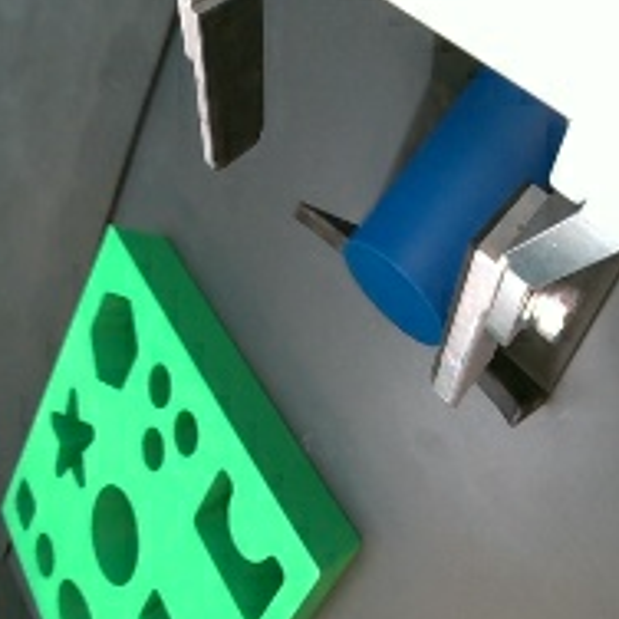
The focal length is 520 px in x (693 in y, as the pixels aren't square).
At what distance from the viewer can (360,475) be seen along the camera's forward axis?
306mm

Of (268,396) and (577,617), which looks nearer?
(577,617)

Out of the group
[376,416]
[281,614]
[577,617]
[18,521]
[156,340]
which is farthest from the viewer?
[18,521]

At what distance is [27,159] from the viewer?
1.322 ft

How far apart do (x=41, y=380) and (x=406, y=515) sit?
0.348 meters

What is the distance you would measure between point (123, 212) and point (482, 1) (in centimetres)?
39.4

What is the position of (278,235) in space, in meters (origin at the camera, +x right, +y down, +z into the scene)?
(-0.021, -0.036, 0.343)

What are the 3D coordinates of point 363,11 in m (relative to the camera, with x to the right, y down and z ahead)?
(0.032, -0.133, 0.314)

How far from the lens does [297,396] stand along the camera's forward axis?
0.331 m

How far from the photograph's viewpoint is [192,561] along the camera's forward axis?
31.0cm

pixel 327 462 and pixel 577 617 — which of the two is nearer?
pixel 577 617

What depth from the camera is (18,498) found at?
0.422 meters

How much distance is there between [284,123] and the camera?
0.343 metres

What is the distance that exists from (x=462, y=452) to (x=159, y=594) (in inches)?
8.36

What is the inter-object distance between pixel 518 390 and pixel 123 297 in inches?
10.84

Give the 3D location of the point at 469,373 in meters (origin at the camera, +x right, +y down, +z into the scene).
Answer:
(0.040, 0.012, 0.129)

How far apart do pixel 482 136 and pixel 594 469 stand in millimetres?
130

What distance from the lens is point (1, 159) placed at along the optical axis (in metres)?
0.400

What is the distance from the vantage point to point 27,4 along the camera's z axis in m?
0.371

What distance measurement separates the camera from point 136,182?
0.419 meters

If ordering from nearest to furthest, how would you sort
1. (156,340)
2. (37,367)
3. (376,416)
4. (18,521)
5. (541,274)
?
(541,274) < (376,416) < (156,340) < (18,521) < (37,367)

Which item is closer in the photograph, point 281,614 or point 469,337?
point 469,337

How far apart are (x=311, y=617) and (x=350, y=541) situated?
0.056 m
